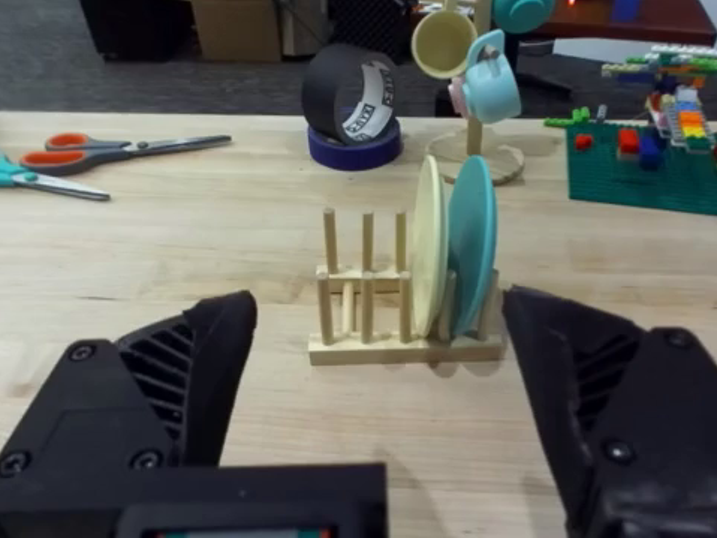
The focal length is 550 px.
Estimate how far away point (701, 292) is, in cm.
40.8
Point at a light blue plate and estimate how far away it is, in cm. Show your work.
Position in the image: (475, 195)
Endpoints: (472, 156), (472, 324)
Size in pixels = 324 − 156 = 168 px
True size ≈ 10.6 cm
Distance from the camera = focal length × true size ÷ size in pixels = 550 × 10.6 ÷ 168 = 34.7 cm
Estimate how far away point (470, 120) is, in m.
0.52
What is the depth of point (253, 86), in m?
2.88
